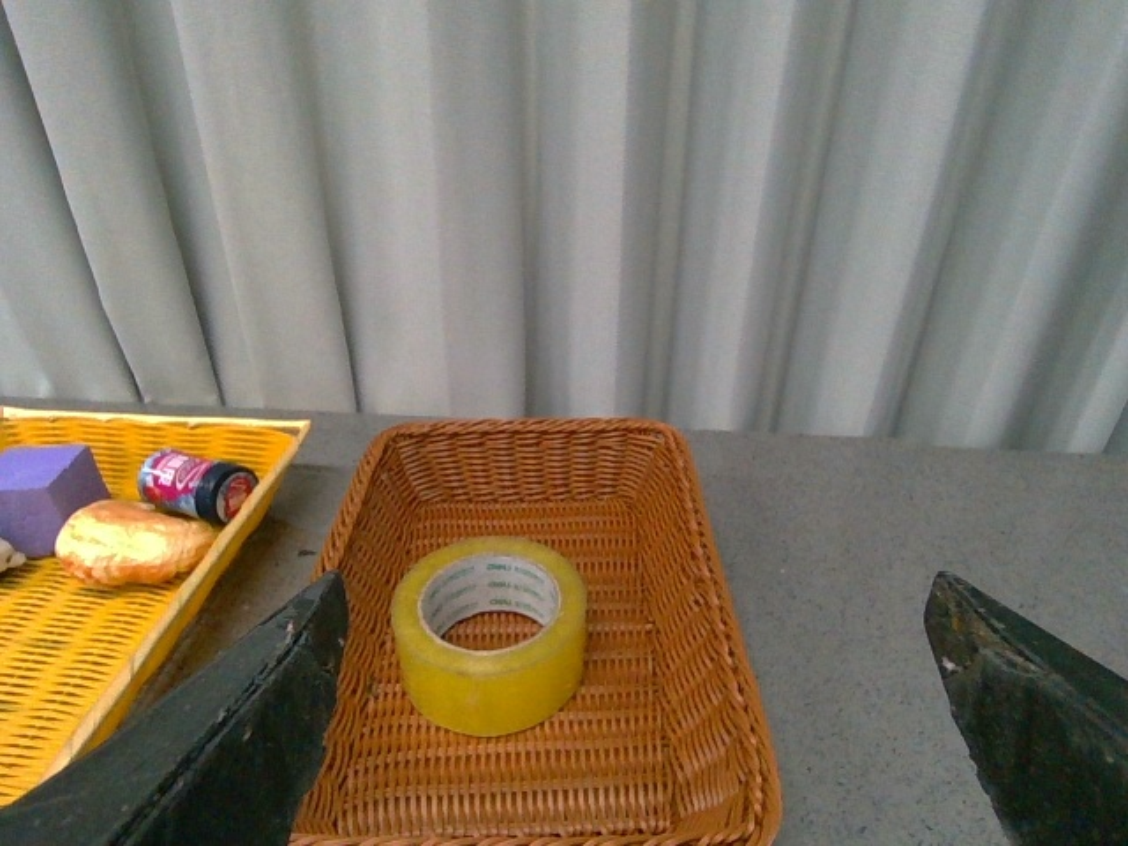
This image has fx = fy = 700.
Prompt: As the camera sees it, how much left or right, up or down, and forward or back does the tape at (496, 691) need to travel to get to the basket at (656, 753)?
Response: Right 8.5 centimeters, down 4.0 centimeters, forward 1.7 centimeters.

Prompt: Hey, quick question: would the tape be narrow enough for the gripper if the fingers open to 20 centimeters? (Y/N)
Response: Y.

